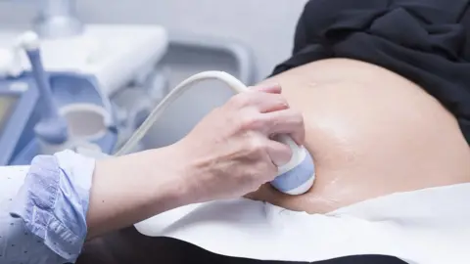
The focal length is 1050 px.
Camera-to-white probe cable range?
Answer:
1.22 meters
